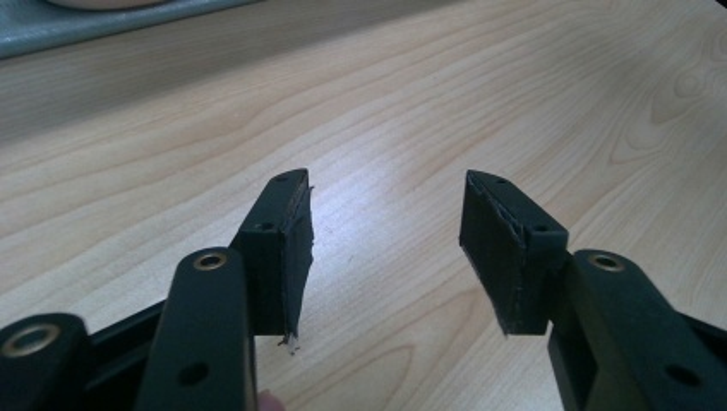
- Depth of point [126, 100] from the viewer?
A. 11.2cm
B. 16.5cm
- B
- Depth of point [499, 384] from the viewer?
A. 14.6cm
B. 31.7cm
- A
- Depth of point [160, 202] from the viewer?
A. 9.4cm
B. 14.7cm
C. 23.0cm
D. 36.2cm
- B
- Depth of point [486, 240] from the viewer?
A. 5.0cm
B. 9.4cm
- B
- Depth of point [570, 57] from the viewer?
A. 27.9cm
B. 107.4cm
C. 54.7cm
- A
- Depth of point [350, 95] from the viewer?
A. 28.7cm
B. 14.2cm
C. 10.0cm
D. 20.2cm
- D
